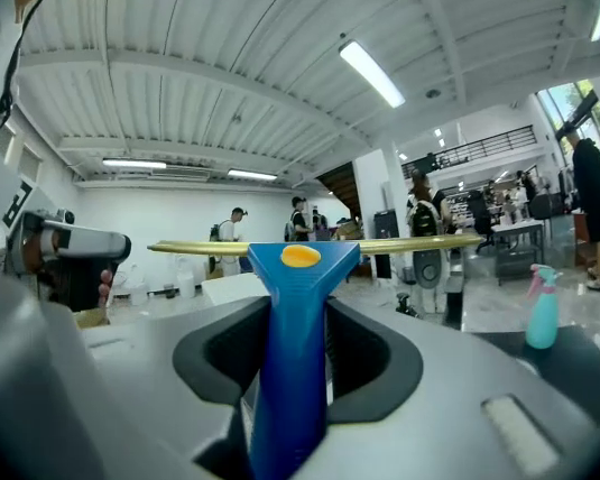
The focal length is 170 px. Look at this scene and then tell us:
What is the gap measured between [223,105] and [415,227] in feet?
9.17

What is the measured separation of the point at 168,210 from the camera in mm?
3625

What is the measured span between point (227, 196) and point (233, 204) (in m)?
0.29

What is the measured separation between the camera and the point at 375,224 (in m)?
3.36

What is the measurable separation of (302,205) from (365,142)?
176.4 centimetres

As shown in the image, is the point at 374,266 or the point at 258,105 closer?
the point at 258,105

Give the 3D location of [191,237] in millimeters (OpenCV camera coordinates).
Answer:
(-2803, -13, 3959)

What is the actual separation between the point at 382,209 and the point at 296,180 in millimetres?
2540

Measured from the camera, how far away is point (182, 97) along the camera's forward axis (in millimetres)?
1393

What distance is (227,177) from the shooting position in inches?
172.99

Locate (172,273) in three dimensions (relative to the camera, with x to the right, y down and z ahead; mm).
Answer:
(-3145, 898, 3643)

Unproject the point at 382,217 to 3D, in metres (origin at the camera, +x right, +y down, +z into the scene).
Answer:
(1.675, -0.436, 3.187)

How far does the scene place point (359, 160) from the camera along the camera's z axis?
11.573 ft

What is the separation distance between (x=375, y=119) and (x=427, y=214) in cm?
206.8

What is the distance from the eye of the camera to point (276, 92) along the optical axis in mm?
1595

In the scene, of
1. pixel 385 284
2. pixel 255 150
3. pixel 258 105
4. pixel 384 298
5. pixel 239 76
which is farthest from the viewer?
pixel 255 150

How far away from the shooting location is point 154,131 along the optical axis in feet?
6.05

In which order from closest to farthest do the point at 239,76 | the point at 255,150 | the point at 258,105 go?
the point at 239,76 → the point at 258,105 → the point at 255,150

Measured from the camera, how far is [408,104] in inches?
74.88

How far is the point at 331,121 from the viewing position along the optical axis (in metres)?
2.23

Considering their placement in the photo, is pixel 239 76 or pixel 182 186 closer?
pixel 239 76

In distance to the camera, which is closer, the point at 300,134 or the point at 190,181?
the point at 300,134

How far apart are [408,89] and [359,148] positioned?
5.167ft
